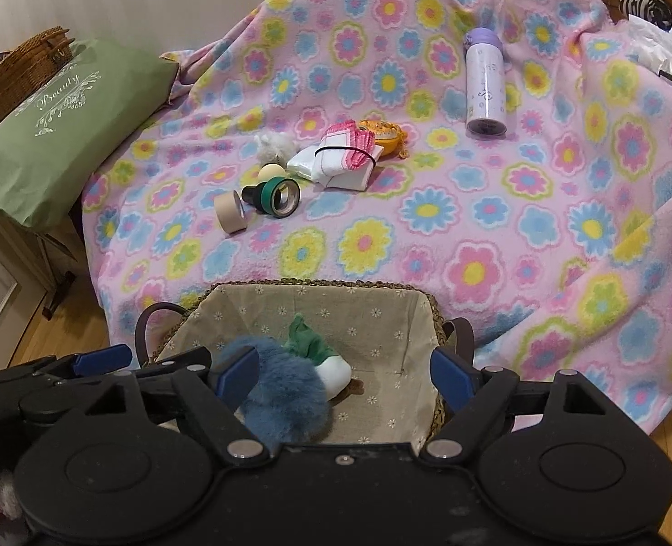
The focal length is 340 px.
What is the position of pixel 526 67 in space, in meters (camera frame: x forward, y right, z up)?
(0.414, 0.307, 0.334)

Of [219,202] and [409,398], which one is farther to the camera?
[219,202]

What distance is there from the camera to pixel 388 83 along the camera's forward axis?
50.4 centimetres

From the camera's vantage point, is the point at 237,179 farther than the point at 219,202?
Yes

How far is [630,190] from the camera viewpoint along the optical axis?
23.9cm

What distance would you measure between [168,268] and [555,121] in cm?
57.6

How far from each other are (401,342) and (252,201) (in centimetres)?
25.8

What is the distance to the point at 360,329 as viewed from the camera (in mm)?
333

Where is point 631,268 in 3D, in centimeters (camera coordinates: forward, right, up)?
(21.1, 25.4, 0.3)

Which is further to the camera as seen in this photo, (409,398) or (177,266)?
(177,266)

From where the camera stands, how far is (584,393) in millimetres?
69

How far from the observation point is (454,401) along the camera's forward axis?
3.99 inches

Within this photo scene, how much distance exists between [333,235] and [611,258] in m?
0.280

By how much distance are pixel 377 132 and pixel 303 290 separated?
246 millimetres

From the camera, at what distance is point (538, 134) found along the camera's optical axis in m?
0.411

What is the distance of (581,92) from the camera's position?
12.96 inches

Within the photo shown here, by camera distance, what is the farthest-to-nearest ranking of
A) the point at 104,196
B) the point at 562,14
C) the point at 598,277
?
1. the point at 104,196
2. the point at 562,14
3. the point at 598,277

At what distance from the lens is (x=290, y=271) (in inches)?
13.82

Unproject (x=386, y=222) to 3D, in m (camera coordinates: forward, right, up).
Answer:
(0.357, 0.054, 0.054)

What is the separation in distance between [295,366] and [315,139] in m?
0.415

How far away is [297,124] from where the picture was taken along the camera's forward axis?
1.865 ft

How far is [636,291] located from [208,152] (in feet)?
2.139

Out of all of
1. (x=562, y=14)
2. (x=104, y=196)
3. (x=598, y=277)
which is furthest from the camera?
(x=104, y=196)
